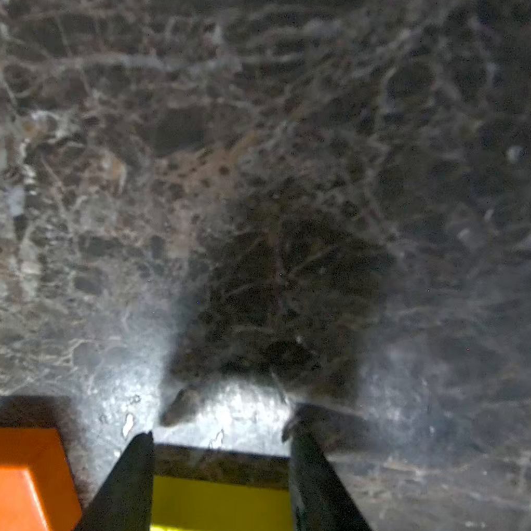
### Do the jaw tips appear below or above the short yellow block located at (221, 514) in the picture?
above

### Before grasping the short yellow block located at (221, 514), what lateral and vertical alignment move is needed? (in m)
right by 0.001 m, down by 0.015 m

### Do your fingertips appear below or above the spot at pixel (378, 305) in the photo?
below

